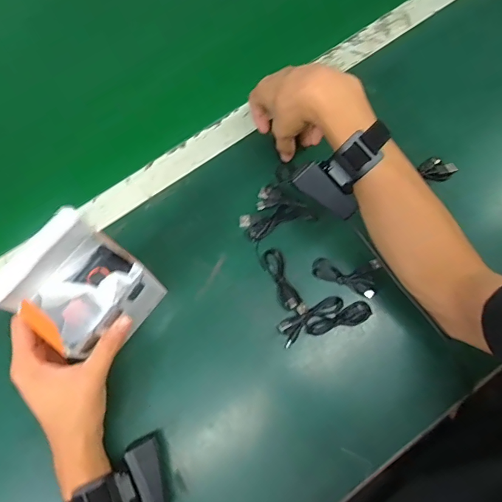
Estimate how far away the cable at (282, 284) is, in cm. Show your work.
Edges: (267, 249), (297, 314)
Physical size ≈ 8.0 cm
Apparent size = √((297 − 267)² + (314 − 249)²) = 72 px
Focal length ≈ 430 px
Depth = focal length × physical size / apparent size = 430 × 8.0 / 72 = 47.8 cm
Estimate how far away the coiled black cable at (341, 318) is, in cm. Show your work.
Edges: (308, 334), (369, 306)
Physical size ≈ 7.5 cm
Apparent size = √((369 − 308)² + (334 − 306)²) = 67 px
Depth = focal length × physical size / apparent size = 430 × 7.5 / 67 = 48.1 cm
